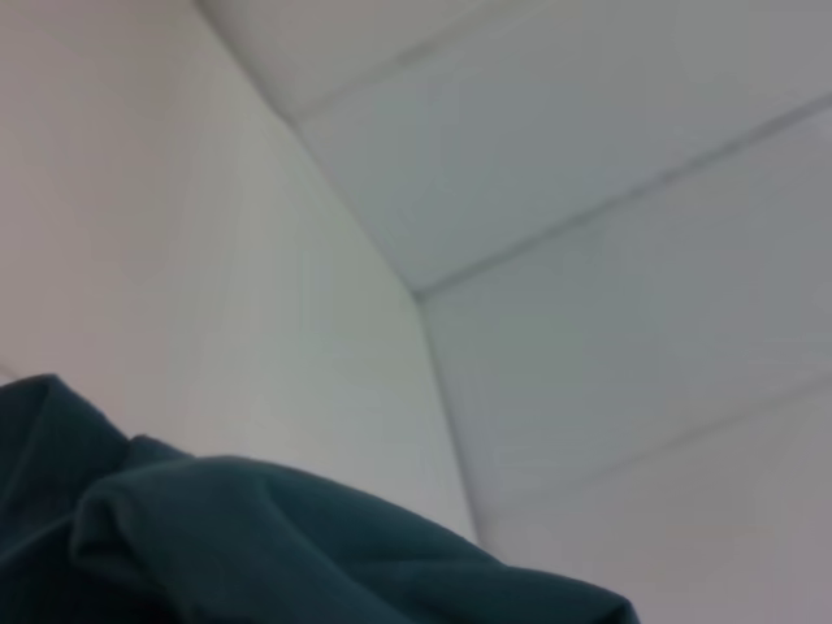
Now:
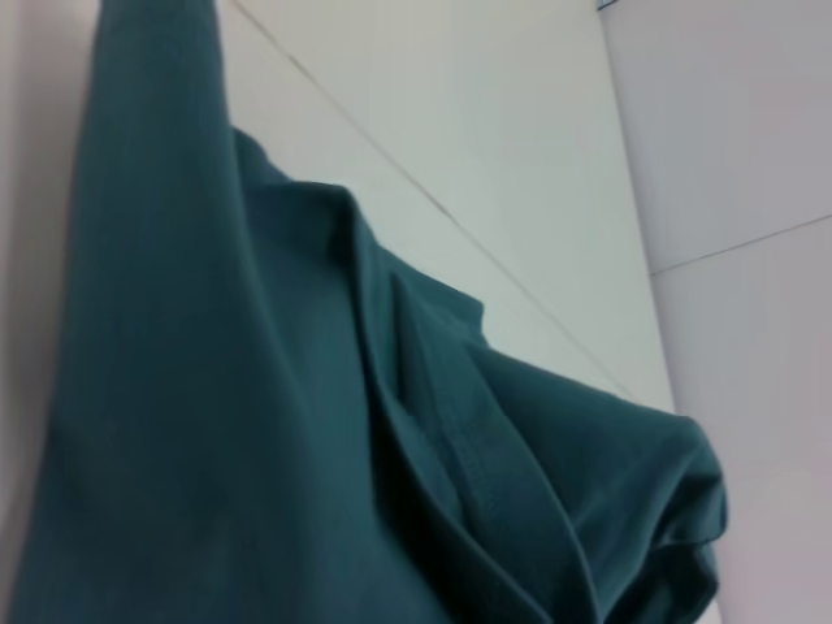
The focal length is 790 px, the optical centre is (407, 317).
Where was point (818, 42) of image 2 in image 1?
[573, 320]
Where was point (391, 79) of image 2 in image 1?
[233, 443]
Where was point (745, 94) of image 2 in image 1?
[525, 361]
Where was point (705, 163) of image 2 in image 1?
[501, 419]
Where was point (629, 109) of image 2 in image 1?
[437, 373]
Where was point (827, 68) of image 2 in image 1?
[583, 341]
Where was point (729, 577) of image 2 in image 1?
out of view
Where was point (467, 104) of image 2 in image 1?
[295, 433]
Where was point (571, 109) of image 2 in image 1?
[385, 393]
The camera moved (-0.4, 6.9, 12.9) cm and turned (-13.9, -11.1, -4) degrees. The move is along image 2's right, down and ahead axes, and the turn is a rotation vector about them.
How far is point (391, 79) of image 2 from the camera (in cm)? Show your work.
In image 1: (233, 443)
Lens distortion: small
Corrected for the turn = (233, 443) rotated by (13.9, 11.1, 4) degrees = (389, 242)
Parallax in y = 242 - 79 = 163 px
Pixels from centre = 242 - 317 = -75 px
Depth = (focal length * move down - pixels from centre * move ahead) / parallax = (790 * 6.9 - (-75) * 12.9) / 163 = (5451 - (-967.5)) / 163 = 6418.5 / 163 = 39.4 cm
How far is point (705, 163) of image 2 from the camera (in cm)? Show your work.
In image 1: (501, 419)
Lens distortion: small
Corrected for the turn = (501, 419) rotated by (13.9, 11.1, 4) degrees = (661, 238)
Parallax in y = 238 - 163 = 75 px
Pixels from centre = 238 - 317 = -79 px
Depth = (focal length * move down - pixels from centre * move ahead) / parallax = (790 * 6.9 - (-79) * 12.9) / 75 = (5451 - (-1019.1)) / 75 = 6470.1 / 75 = 86.3 cm
